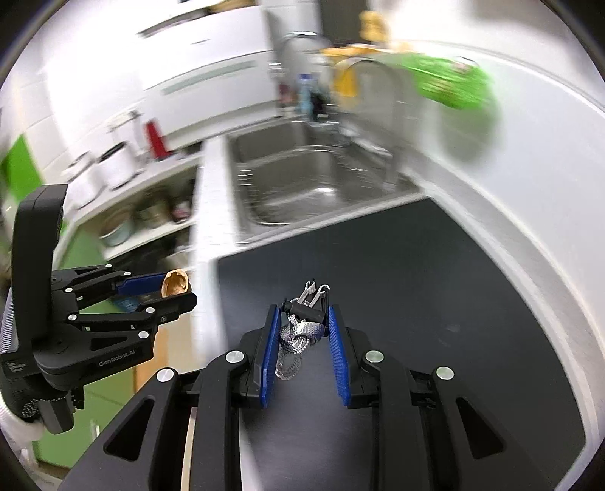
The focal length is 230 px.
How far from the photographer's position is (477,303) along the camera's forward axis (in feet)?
0.874

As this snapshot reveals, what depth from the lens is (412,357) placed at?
0.238 meters

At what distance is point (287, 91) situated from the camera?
898 millimetres

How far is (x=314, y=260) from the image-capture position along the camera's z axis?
0.357m

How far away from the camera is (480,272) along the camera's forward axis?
298 mm

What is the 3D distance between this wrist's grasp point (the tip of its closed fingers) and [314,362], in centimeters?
15.3

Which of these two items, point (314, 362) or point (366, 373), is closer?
point (366, 373)

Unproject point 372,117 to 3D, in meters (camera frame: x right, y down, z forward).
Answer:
(0.208, -0.429, 0.602)

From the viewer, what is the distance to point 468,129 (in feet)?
1.024

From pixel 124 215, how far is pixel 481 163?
67.96 inches

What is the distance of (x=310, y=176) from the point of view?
2.328 feet

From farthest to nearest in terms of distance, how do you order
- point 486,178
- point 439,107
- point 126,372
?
point 126,372 > point 439,107 > point 486,178

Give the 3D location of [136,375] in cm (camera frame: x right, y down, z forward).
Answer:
(-101.8, 72.0, 99.2)

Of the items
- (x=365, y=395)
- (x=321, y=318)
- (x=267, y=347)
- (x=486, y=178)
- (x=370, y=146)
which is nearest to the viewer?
(x=365, y=395)

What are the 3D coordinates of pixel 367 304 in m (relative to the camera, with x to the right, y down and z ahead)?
(0.084, 0.064, 0.297)

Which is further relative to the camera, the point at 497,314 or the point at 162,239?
the point at 162,239

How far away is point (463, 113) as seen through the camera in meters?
0.303

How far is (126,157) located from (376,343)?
1324 millimetres

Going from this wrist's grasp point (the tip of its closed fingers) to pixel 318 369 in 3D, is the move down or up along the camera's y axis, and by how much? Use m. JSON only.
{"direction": "down", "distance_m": 0.095}

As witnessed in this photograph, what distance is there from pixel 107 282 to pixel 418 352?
0.338 m

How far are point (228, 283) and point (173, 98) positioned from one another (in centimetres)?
87.3

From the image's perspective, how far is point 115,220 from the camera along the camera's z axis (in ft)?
3.804

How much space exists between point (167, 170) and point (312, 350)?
1059 mm

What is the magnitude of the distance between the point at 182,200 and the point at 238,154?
0.529 m

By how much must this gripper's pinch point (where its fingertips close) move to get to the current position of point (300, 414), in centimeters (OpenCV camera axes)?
(-0.6, 13.8, 8.4)

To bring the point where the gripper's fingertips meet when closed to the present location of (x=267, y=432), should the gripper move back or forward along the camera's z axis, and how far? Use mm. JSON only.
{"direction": "forward", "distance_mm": 71}
